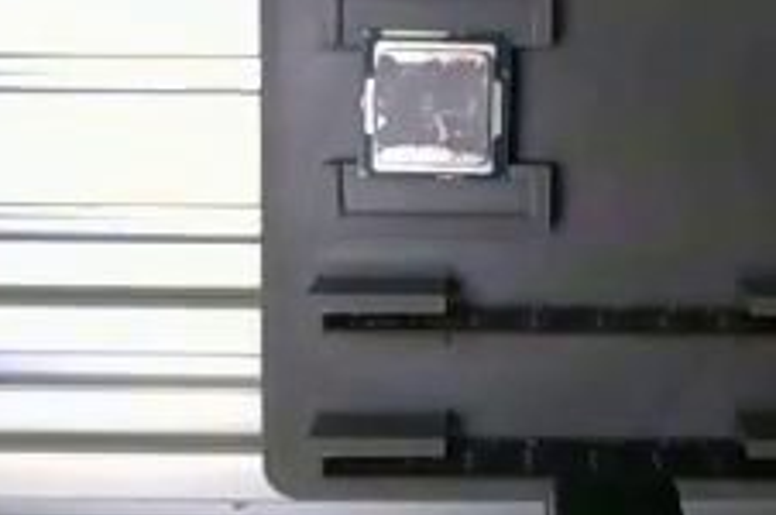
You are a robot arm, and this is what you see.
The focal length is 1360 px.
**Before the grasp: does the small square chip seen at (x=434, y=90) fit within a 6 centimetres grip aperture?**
Yes

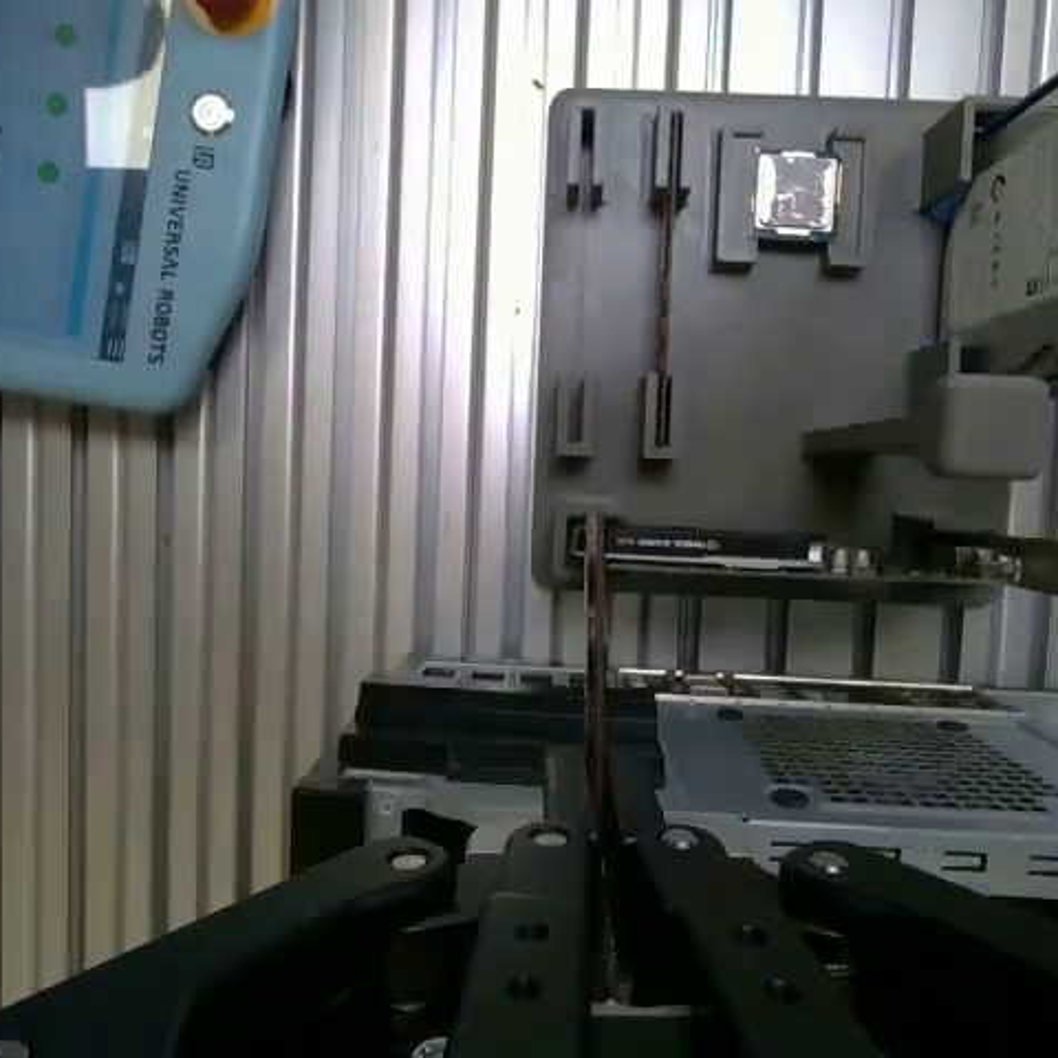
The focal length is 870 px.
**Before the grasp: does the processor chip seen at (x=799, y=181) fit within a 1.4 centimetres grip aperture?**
No

